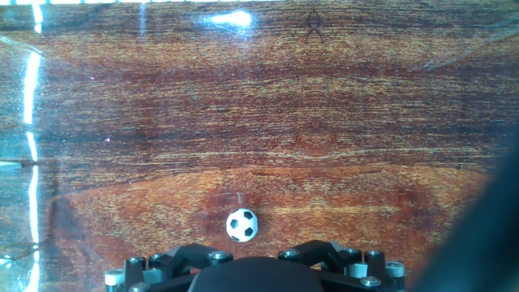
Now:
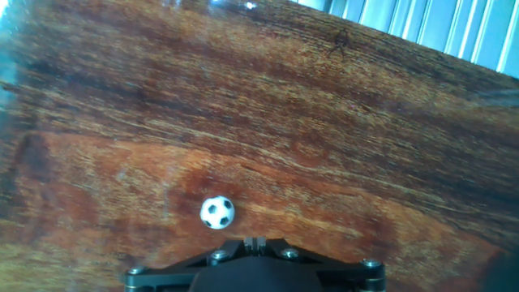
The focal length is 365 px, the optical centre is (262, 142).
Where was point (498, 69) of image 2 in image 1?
out of view
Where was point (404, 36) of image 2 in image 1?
out of view
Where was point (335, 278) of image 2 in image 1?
on the gripper
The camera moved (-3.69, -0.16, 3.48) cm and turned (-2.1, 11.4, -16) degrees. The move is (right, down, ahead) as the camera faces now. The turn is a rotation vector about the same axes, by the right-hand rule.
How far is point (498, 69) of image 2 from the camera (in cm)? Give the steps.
Match in image 1: out of view, so can't triangulate
Depth by eye ≈ 45.1 cm
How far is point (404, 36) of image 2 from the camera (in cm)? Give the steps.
Match in image 1: out of view, so can't triangulate
Depth by eye ≈ 42.2 cm
